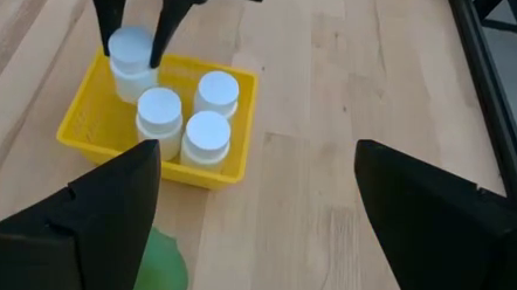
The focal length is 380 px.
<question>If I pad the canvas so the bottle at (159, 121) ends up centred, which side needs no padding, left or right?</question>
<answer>right</answer>
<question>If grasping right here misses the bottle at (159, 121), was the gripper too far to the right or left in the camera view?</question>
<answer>right</answer>
